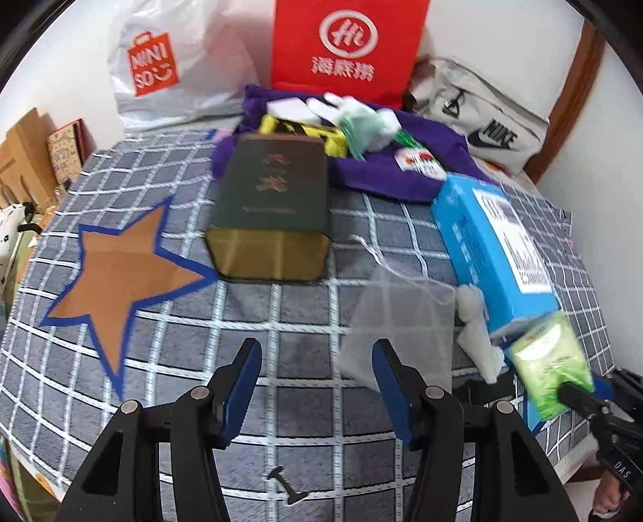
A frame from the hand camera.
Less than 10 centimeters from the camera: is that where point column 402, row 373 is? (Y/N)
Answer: Y.
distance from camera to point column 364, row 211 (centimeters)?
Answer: 24.6 centimeters.
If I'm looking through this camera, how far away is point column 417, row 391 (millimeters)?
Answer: 73 millimeters.
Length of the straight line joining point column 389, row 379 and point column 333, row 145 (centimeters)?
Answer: 24.0 centimeters.
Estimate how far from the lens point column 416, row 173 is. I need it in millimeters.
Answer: 240 millimeters.
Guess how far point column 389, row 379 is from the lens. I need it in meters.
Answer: 0.086 meters.
